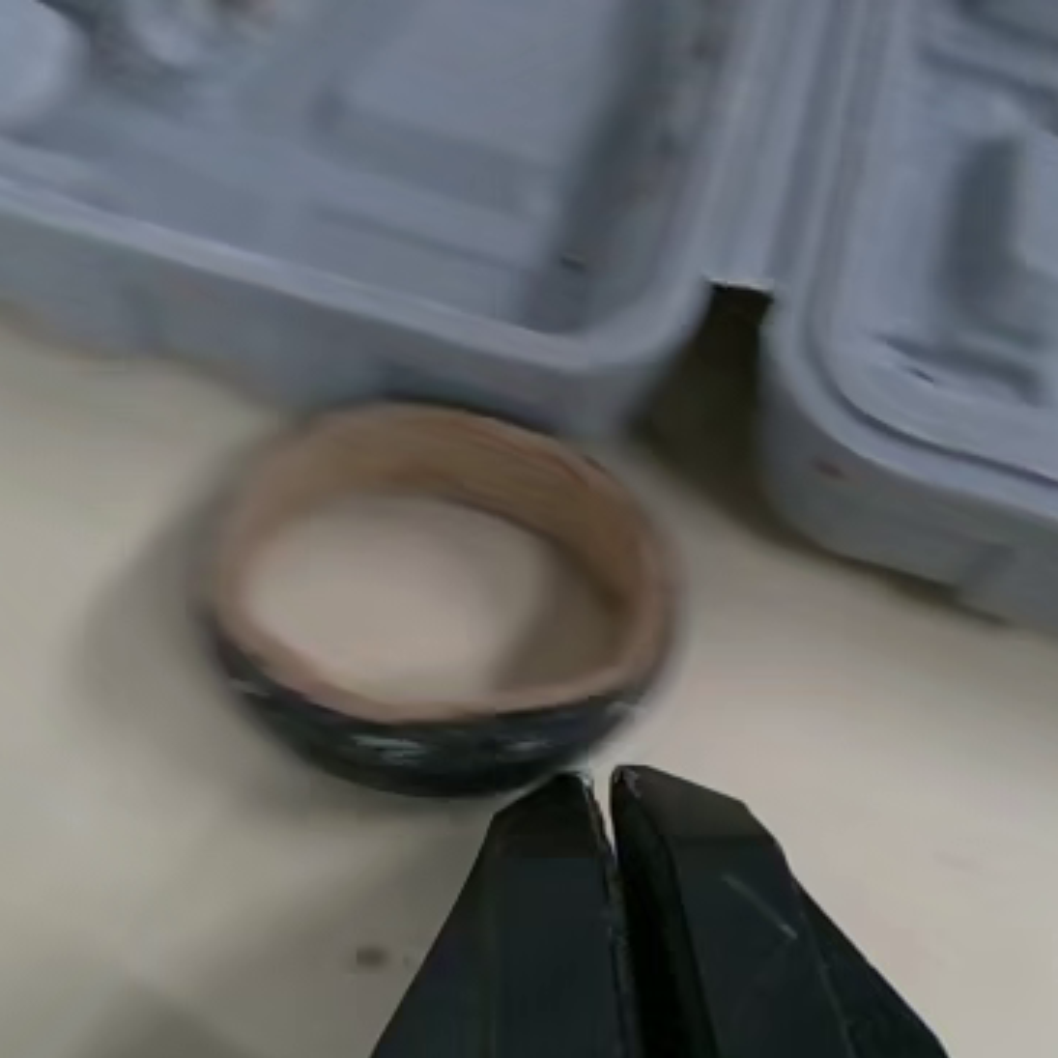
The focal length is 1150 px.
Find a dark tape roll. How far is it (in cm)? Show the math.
Pixel: (505, 740)
Endpoints: (215, 566), (670, 642)
Size in the image = √((670 − 215)² + (642 − 566)²) = 461 px
Actual size ≈ 4.1 cm
Depth = focal length × actual size ÷ size in the image = 1150 × 4.1 ÷ 461 = 10.2 cm
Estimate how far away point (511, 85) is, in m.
0.14
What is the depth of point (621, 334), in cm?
10.6
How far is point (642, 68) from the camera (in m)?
0.14
